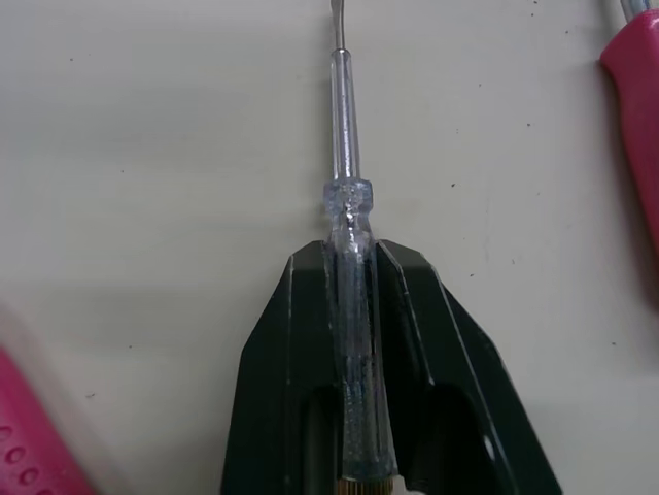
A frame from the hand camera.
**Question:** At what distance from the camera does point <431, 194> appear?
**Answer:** 11.3 centimetres

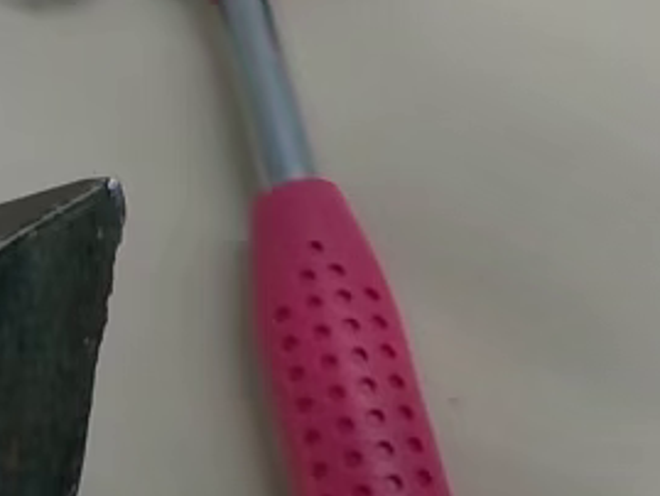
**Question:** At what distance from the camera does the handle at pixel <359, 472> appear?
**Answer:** 13.2 centimetres

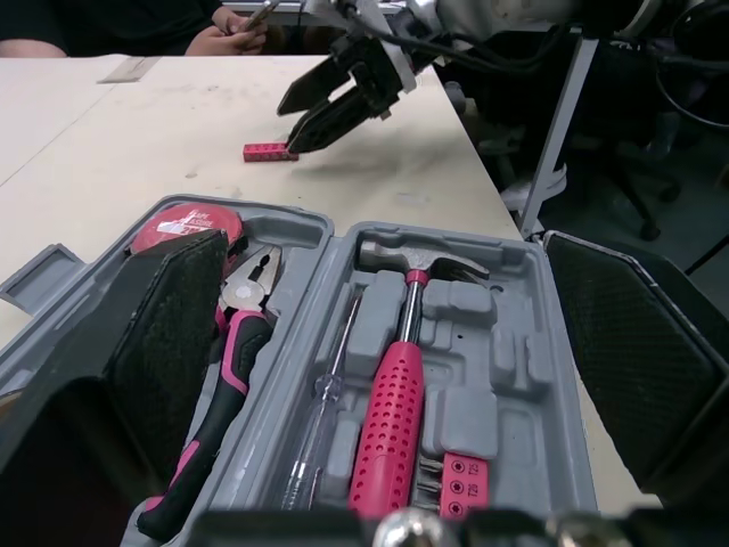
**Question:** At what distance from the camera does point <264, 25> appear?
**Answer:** 77.7 centimetres

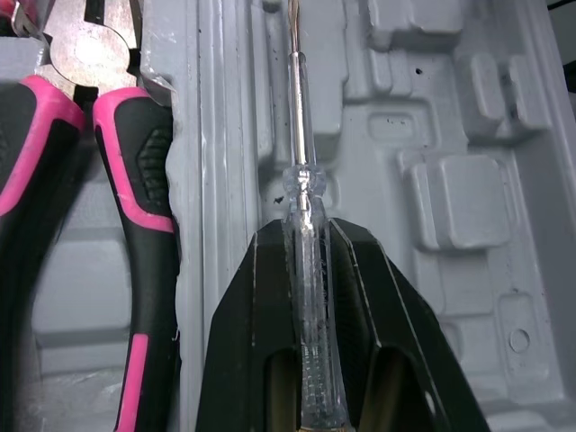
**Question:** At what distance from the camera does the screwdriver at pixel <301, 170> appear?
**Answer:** 10.0 centimetres

